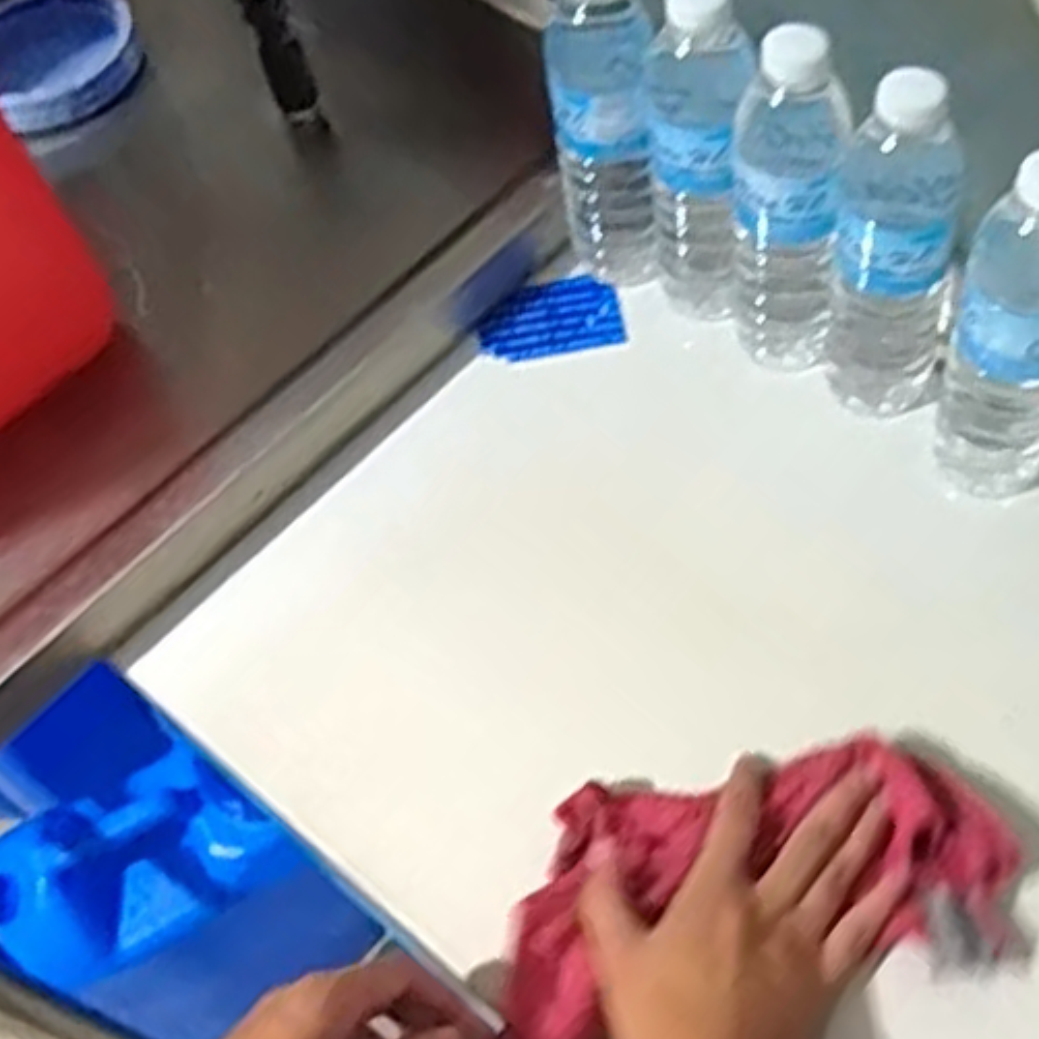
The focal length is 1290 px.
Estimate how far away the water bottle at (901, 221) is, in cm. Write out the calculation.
Opposite edges: (915, 67), (872, 416)
Actual size ≈ 18.3 cm
Size in pixels = √((915 − 872)² + (416 − 67)²) = 352 px
Distance = focal length × actual size / size in pixels = 1290 × 18.3 / 352 = 67.1 cm
